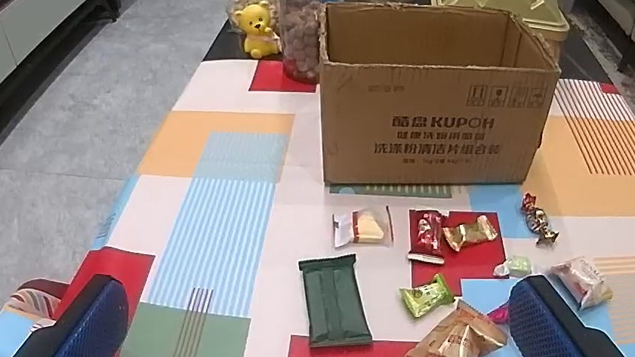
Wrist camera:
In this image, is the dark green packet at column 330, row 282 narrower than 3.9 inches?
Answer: Yep
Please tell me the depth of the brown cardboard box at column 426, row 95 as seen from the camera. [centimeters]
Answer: Depth: 42.2 centimeters.
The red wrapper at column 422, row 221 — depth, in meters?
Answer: 0.448 meters.
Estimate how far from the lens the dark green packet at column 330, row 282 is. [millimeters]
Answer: 408 millimeters, roughly.
